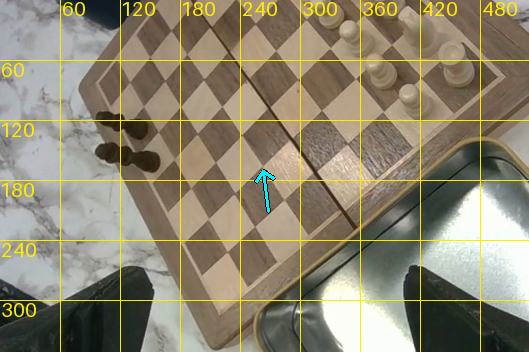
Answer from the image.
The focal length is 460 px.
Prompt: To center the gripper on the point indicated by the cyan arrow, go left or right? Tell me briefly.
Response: Left, that's it.

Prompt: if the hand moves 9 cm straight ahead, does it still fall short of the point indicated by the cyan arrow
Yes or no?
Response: yes

